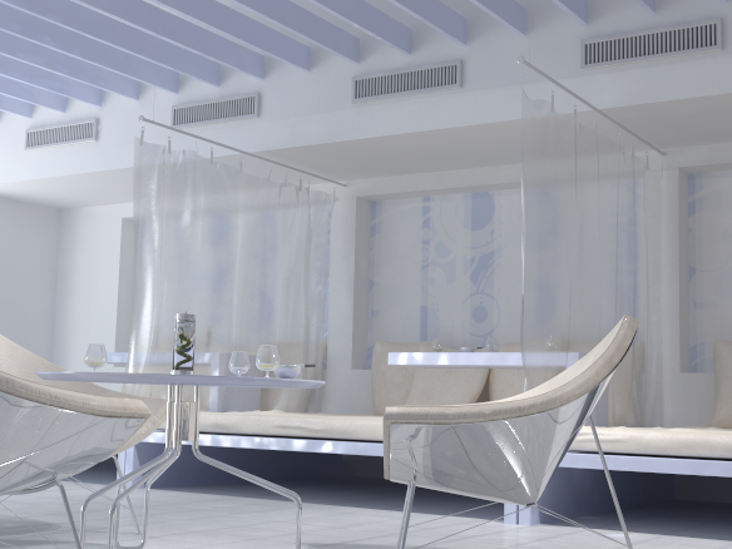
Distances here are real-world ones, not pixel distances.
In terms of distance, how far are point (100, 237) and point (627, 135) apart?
4.48 meters

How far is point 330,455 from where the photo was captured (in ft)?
23.9

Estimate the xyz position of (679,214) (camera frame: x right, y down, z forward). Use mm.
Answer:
(1809, -344, 6458)

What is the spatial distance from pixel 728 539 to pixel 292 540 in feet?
5.62

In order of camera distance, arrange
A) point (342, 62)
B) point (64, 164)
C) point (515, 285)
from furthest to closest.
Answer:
1. point (64, 164)
2. point (515, 285)
3. point (342, 62)

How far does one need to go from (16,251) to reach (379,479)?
11.9 ft

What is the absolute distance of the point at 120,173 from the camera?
762 cm

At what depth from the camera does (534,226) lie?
4828 millimetres

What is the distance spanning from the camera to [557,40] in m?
5.86

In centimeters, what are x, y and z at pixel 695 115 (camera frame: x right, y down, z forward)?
(170, -82, 578)

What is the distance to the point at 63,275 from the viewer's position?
906 centimetres

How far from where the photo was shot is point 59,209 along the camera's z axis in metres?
9.14

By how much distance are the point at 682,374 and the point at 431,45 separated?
2.33 m

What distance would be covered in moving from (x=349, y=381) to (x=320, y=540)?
12.0 feet

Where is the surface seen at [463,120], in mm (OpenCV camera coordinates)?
(532, -843, 6107)

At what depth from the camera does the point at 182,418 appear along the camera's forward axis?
316 centimetres

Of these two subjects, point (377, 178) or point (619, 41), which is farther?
point (377, 178)

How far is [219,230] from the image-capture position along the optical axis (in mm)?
6486

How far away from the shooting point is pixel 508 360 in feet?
18.3

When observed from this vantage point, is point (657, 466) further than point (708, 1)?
No

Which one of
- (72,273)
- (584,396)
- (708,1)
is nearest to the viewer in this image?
(584,396)

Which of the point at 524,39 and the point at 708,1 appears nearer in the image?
the point at 708,1

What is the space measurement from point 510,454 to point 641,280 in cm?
334
